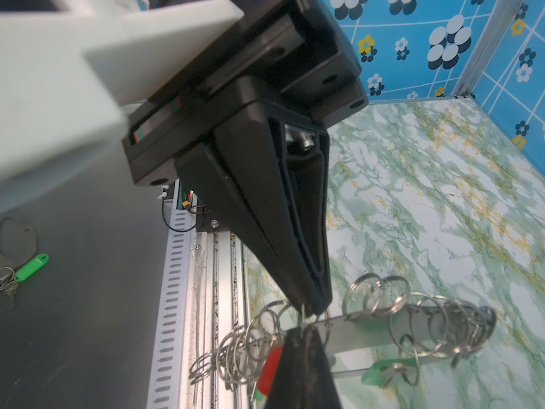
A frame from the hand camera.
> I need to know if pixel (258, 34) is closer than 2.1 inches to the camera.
No.
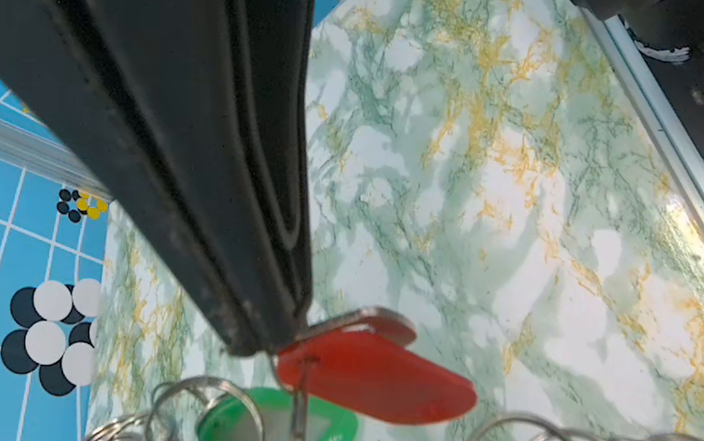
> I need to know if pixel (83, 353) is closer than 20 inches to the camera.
No.
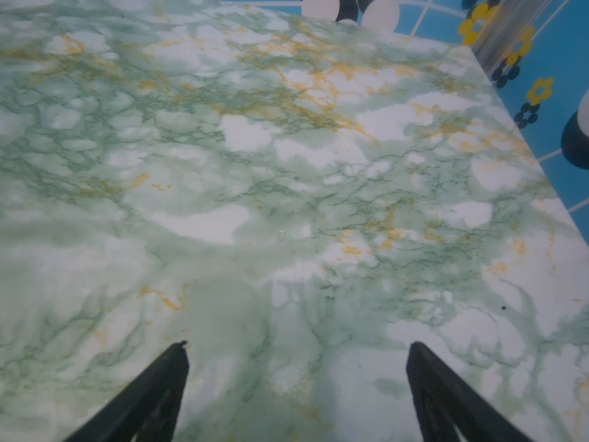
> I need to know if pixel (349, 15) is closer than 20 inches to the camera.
Yes.
